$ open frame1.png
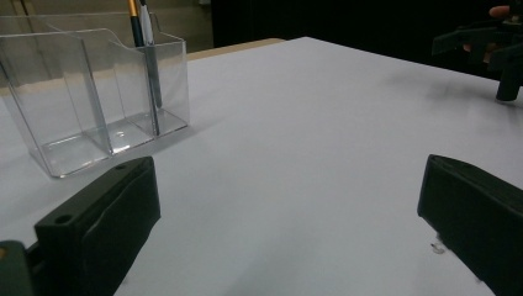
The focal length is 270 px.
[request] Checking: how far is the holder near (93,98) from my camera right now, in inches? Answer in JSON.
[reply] {"answer_in": 7.5}
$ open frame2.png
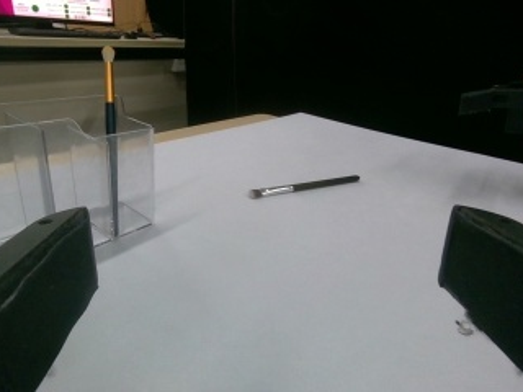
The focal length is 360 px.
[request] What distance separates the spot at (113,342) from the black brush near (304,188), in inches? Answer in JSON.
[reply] {"answer_in": 10.5}
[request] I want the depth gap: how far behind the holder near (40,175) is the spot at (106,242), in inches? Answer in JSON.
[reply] {"answer_in": 2.5}
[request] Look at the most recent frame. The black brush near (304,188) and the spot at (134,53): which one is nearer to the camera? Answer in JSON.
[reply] {"answer": "black brush near (304,188)"}
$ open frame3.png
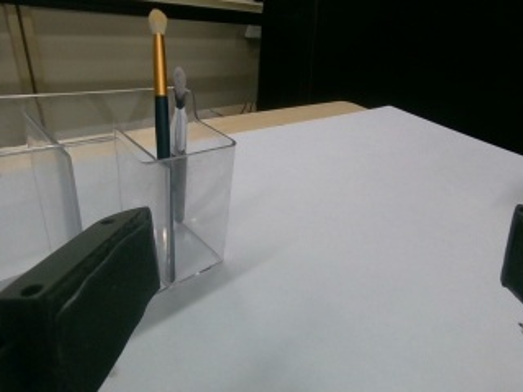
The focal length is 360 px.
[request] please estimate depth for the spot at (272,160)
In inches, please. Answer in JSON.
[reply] {"answer_in": 15.3}
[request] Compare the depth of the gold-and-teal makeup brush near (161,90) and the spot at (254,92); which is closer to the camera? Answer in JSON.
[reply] {"answer": "gold-and-teal makeup brush near (161,90)"}
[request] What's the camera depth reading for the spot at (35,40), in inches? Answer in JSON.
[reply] {"answer_in": 47.5}
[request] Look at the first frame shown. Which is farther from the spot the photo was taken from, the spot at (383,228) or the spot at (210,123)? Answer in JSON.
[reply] {"answer": "spot at (210,123)"}
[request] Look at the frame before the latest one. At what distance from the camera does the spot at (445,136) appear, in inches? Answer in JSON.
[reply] {"answer_in": 46.2}
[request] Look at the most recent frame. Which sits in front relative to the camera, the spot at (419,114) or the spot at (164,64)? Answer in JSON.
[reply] {"answer": "spot at (164,64)"}
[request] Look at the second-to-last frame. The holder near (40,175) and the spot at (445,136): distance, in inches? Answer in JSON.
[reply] {"answer_in": 47.9}
